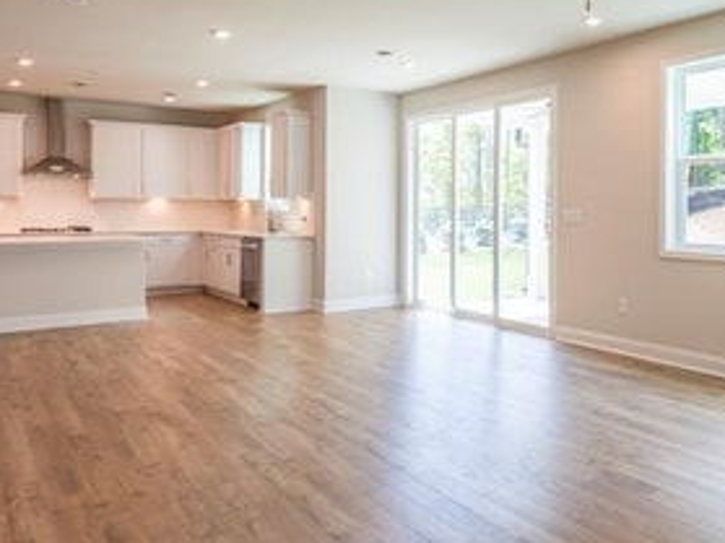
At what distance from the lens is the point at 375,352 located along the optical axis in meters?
5.94

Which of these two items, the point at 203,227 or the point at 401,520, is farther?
the point at 203,227

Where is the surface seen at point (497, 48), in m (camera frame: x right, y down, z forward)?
(1.19, -1.94, 5.79)

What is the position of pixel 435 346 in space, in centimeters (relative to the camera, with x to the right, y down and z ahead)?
(67, 62, 608)

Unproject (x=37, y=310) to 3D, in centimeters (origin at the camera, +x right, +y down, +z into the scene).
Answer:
(-298, 31, 748)

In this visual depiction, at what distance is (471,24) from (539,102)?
61.6 inches

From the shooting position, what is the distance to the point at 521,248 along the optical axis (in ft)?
22.7

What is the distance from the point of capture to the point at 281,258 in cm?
821

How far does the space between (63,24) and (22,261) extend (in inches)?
104

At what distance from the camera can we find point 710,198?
479 cm

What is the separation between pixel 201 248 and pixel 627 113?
6617 millimetres

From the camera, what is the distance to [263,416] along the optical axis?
4.31 meters

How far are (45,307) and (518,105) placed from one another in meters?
4.96

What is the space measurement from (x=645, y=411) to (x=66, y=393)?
12.0ft

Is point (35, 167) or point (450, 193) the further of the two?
point (35, 167)

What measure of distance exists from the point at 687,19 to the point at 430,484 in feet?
12.3

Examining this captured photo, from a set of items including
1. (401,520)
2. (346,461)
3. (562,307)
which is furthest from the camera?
(562,307)

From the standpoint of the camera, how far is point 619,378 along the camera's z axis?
15.7ft

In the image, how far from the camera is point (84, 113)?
980 centimetres

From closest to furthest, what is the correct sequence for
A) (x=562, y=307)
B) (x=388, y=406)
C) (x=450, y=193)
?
(x=388, y=406), (x=562, y=307), (x=450, y=193)

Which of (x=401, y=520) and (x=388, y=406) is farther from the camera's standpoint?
(x=388, y=406)

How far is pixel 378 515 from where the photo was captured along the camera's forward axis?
2.94 m

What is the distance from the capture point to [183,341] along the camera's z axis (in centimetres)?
671
